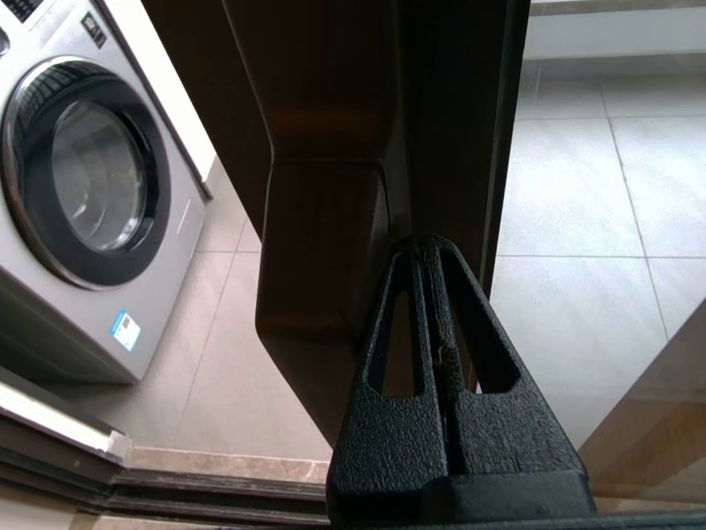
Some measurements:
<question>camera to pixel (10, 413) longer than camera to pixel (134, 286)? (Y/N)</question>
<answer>N</answer>
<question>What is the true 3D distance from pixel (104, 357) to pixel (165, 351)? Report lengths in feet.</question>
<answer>Roughly 0.6ft.</answer>
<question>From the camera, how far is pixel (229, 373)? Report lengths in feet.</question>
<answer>4.1ft or so.</answer>
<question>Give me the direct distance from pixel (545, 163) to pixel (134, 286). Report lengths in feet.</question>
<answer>Estimated: 4.0ft.</answer>
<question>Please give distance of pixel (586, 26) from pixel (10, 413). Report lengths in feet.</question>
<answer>5.9ft or so.</answer>
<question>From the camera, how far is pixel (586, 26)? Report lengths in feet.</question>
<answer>It's about 4.9ft away.</answer>
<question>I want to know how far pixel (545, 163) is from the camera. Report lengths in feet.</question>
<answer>About 4.7ft from the camera.</answer>
